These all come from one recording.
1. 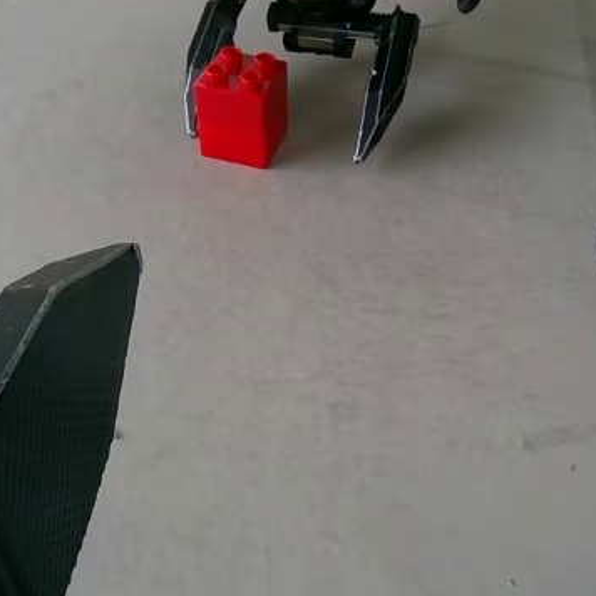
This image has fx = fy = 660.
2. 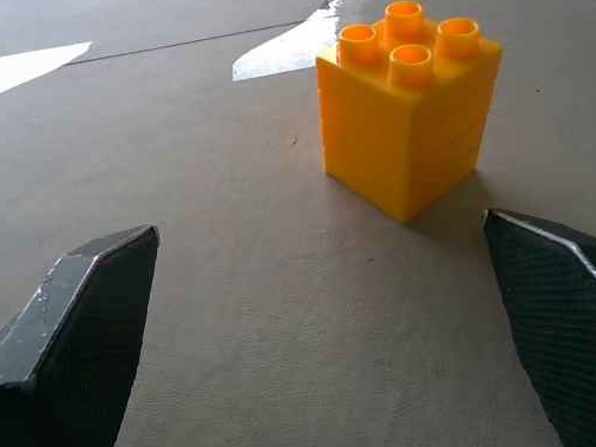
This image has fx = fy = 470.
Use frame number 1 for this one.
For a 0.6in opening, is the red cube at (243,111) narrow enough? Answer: no
